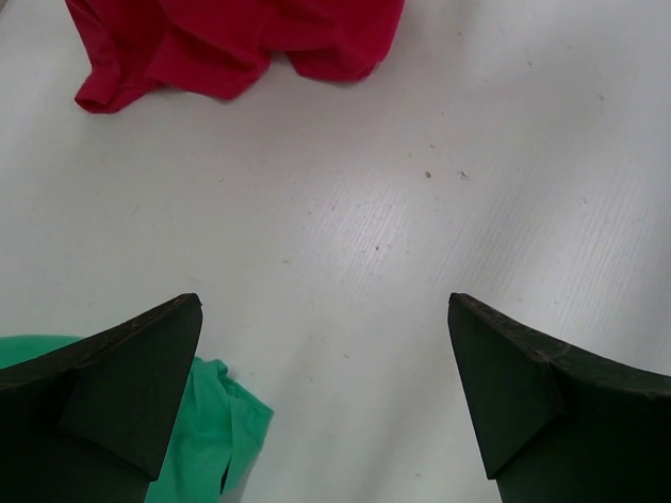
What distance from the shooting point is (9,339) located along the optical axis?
34.1cm

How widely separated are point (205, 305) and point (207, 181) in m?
0.107

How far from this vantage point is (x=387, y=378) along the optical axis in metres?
0.299

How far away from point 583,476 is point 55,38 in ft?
1.807

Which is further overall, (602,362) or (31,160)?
(31,160)

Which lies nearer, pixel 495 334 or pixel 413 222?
pixel 495 334

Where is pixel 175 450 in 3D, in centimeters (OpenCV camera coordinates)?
(-10.5, 13.1, 27.0)

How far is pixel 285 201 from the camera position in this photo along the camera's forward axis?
1.129ft

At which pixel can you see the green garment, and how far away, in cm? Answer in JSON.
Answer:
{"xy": [202, 443], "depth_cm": 28.2}

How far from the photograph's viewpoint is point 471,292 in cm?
30.3

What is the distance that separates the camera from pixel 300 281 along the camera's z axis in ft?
1.072

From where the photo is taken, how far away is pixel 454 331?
14.3cm

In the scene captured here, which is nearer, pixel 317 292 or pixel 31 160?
pixel 317 292

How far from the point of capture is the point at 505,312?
0.970ft

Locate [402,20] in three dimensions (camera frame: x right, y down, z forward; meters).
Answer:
(0.058, -0.201, 0.364)

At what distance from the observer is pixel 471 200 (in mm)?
318

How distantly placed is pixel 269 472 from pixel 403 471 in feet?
0.314

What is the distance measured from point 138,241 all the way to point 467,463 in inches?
12.24
